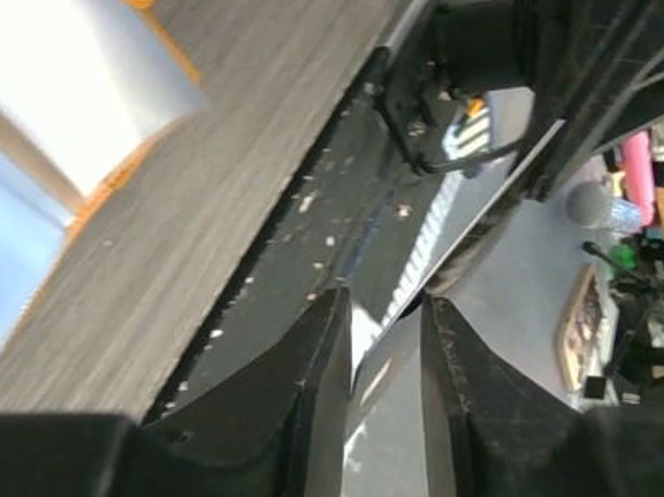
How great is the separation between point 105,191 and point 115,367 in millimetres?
66

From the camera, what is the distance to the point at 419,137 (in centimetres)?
45.1

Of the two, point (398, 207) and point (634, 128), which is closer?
point (634, 128)

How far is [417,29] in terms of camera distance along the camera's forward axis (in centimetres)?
45.6

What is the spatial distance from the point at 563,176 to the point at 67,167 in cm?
16.2

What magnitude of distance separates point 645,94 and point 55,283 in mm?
207

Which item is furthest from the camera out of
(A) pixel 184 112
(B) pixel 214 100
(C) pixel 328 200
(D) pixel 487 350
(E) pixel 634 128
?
(C) pixel 328 200

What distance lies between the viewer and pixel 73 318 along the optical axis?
0.843ft

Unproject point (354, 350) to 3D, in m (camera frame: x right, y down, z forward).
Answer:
(0.014, 0.058, 0.398)

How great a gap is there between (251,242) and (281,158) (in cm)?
4.6

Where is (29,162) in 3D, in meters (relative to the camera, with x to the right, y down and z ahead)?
(-0.097, -0.028, 0.232)

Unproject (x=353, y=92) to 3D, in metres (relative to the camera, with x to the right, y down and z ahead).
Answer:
(0.013, -0.093, 0.410)

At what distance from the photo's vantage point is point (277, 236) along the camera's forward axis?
0.35 m

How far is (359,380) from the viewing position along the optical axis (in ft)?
1.32

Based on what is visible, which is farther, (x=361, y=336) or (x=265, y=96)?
(x=361, y=336)

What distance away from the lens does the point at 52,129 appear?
23.5 centimetres

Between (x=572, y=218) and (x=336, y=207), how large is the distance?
0.43 meters

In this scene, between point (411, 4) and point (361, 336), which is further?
point (411, 4)

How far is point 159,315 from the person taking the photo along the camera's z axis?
11.34 inches

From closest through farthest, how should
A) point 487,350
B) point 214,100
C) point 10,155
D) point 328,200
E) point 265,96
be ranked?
point 487,350
point 10,155
point 214,100
point 265,96
point 328,200

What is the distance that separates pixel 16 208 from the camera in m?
0.23

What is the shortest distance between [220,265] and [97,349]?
0.07 m

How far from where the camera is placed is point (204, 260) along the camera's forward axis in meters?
0.31
